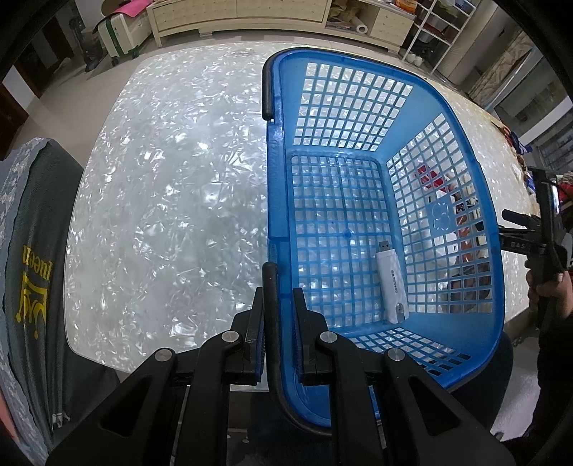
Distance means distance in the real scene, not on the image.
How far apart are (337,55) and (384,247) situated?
21.0 cm

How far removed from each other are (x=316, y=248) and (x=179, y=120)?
0.265 metres

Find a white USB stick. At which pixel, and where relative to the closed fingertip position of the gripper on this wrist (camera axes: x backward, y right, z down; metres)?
[392,283], offset (-0.089, 0.123, 0.017)

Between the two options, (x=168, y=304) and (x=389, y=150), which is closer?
(x=168, y=304)

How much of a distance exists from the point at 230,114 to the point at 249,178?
0.114m

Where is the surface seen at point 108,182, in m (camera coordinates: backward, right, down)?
(-0.237, -0.250, -0.078)

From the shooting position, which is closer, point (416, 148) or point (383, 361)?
point (383, 361)

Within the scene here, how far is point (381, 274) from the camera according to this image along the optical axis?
0.743ft

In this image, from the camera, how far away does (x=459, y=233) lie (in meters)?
0.153

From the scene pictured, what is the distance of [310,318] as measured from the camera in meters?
0.087

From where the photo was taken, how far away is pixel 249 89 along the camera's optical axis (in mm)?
290

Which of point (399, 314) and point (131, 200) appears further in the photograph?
point (131, 200)

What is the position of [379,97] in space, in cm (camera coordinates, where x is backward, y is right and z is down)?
(-18.2, 10.3, -14.8)

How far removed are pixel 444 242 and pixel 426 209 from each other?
1.68 inches

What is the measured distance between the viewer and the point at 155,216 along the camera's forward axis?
234 millimetres

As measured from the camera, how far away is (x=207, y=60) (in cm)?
30.7

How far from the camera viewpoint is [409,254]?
224 mm

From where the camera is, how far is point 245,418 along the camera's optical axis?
0.612 ft

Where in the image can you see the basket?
[465, 322]
